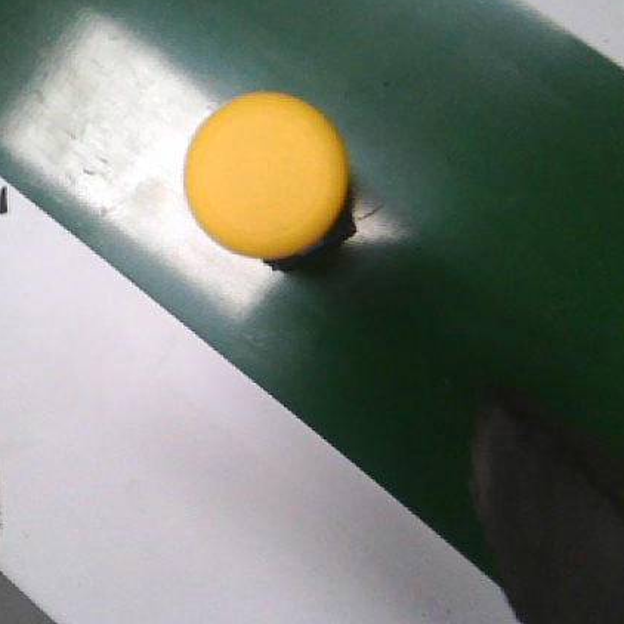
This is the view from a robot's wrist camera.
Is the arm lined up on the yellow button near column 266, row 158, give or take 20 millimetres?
No.
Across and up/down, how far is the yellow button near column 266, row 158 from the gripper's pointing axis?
Right by 7 millimetres / up by 35 millimetres.
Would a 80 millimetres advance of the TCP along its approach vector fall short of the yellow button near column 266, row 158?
No.
